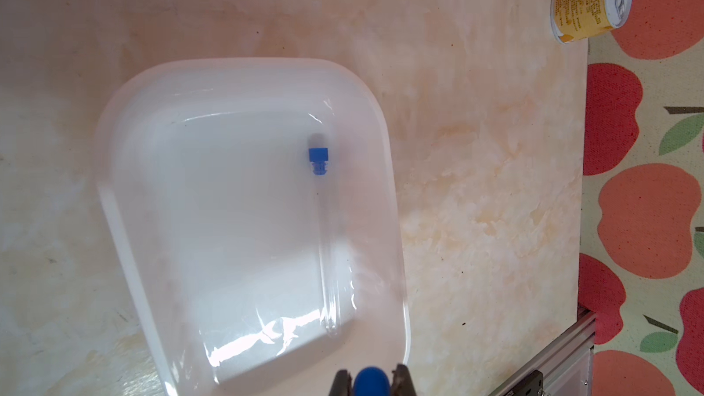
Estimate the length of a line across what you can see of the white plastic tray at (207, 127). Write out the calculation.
Real span: about 16.5 cm
Edge pixels: (128, 284), (400, 249)
Span in pixels = sqrt((400 - 128)^2 + (284 - 249)^2) = 274 px
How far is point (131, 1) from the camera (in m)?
0.179
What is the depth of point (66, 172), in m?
0.173
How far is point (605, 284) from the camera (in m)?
0.582
